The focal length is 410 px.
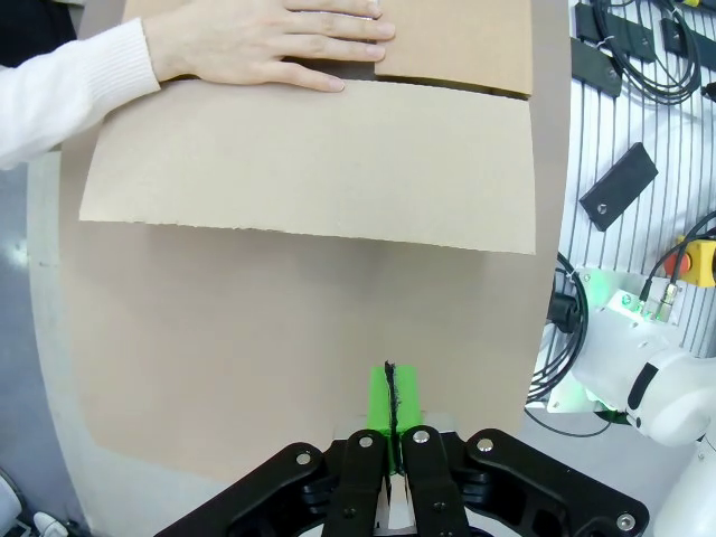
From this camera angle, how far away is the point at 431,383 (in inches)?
17.13

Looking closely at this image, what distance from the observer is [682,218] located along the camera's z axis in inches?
20.45

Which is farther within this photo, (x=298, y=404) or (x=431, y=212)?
(x=298, y=404)

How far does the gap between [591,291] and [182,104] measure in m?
0.576

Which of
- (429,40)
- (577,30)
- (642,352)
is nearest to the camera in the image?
(429,40)

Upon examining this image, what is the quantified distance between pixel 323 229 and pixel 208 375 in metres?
0.275

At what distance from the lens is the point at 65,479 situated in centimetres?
160.3

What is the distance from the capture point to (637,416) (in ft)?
1.254

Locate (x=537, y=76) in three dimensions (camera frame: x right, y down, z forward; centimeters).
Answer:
(19.2, -20.7, 36.3)

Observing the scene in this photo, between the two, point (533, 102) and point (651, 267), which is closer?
point (533, 102)

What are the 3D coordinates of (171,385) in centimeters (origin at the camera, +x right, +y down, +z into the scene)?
(-22.6, 13.8, 45.4)

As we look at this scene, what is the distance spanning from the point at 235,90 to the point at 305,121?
0.064 meters

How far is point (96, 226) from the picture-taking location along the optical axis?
0.418m

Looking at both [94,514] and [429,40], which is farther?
[94,514]

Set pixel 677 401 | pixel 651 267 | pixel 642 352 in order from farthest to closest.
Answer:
1. pixel 651 267
2. pixel 642 352
3. pixel 677 401

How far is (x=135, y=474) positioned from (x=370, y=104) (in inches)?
76.90

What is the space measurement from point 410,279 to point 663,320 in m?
0.413

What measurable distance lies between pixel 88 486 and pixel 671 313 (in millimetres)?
2431

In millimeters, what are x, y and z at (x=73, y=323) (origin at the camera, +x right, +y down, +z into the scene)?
(-376, 67, 448)

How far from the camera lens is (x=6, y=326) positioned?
4.742ft

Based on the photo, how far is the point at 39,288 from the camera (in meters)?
1.393

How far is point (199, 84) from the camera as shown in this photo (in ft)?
0.923

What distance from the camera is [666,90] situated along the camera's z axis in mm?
468
